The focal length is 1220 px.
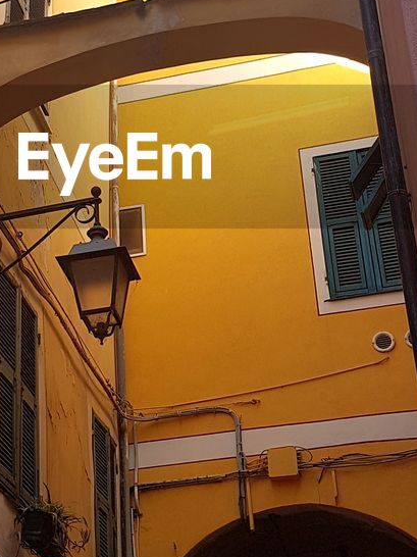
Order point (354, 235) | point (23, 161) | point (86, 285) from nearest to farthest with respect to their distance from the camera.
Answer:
point (86, 285)
point (23, 161)
point (354, 235)

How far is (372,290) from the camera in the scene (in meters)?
11.4

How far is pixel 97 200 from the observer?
7059 millimetres

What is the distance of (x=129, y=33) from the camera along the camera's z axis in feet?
27.4

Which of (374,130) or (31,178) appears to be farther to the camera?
(374,130)

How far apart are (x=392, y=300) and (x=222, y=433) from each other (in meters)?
1.95

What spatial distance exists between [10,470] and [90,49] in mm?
2898

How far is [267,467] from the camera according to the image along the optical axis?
1093 cm

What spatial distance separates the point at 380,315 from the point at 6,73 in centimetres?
456

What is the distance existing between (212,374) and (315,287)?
4.16 feet

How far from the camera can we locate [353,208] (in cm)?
1171

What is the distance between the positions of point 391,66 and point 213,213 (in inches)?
240

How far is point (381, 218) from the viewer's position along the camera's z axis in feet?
37.2

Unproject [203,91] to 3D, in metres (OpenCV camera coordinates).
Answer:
(-0.05, -2.00, 12.99)

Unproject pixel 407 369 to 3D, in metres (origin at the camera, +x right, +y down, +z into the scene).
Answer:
(1.74, 0.79, 11.04)

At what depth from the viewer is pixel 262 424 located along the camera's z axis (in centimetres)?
1117

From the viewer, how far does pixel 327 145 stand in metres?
12.2

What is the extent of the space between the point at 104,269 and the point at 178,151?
5.56 m

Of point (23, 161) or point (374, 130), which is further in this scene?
point (374, 130)

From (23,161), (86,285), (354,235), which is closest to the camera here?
(86,285)

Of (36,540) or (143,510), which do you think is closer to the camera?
(36,540)

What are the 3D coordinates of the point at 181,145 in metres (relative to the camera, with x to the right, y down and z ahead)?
(-0.28, -1.41, 12.85)

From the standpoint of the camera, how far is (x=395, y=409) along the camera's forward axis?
35.9 ft
